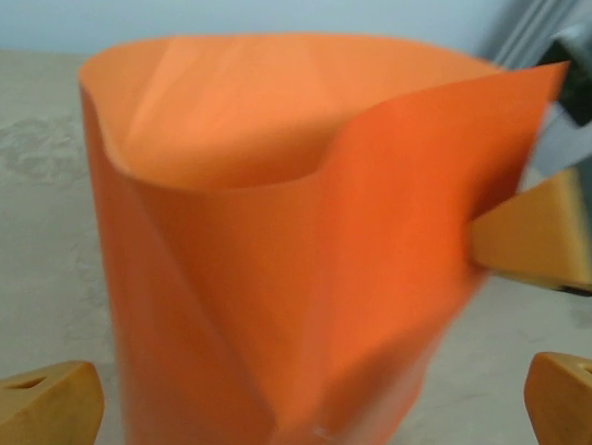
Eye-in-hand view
Which of pixel (62, 327) and pixel (532, 417) is at the front, depth-wise?
A. pixel (62, 327)
B. pixel (532, 417)
Answer: B.
Give the 3D distance separating pixel (208, 31) and pixel (532, 417).
A. 22 inches
B. 10 inches
C. 5 inches
D. 46 inches
Answer: A.
Going by depth from the camera, is pixel (522, 285) the nearer one relative to pixel (83, 278)?
A. No
B. Yes
Answer: A.
Find the depth of pixel (26, 30).
A. 85 inches
B. 39 inches
C. 18 inches
Answer: C.
I'd like to know which is nearer the camera: pixel (208, 31) or pixel (45, 393).
A. pixel (208, 31)
B. pixel (45, 393)
Answer: B.
How long would a straight line from pixel (62, 327) to pixel (45, 393) be?
A. 8 inches
B. 6 inches
Answer: A.
